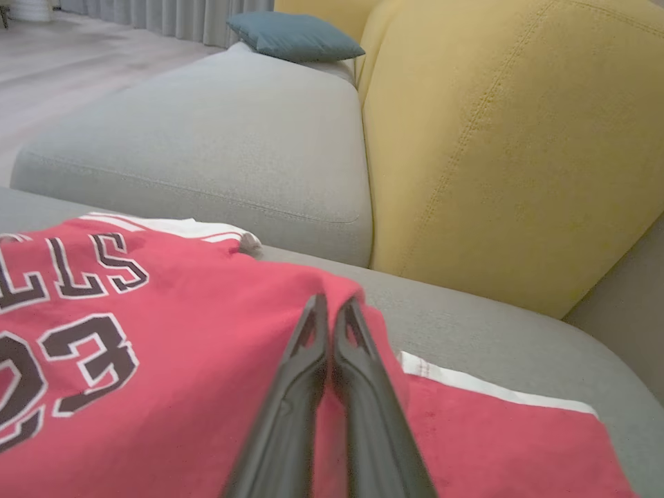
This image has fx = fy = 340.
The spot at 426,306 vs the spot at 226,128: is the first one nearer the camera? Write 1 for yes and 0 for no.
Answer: 1
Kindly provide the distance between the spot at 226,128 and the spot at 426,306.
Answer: 46.7 centimetres
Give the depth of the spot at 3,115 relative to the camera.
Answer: 124.1 centimetres
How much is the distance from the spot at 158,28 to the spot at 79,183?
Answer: 351.5 centimetres
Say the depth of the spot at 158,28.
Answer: 315.8 centimetres
